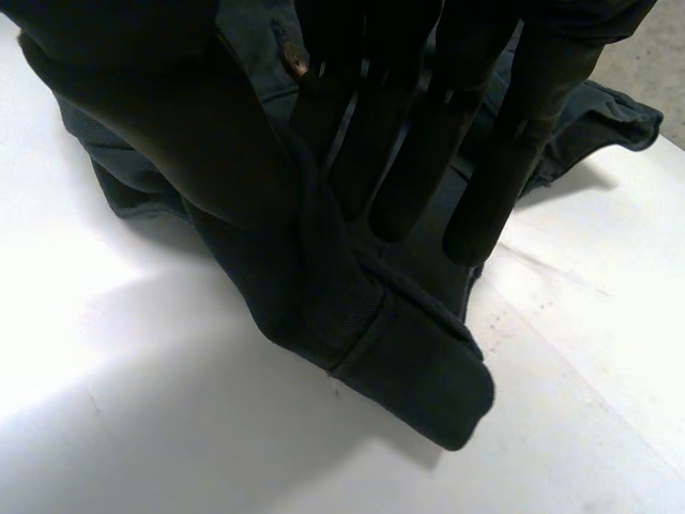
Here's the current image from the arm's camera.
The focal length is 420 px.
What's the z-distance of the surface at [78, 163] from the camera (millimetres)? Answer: 156 millimetres from the camera.
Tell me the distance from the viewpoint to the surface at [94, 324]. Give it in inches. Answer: Roughly 4.7 inches.
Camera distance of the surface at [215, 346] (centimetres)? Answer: Roughly 12.7 centimetres from the viewpoint.
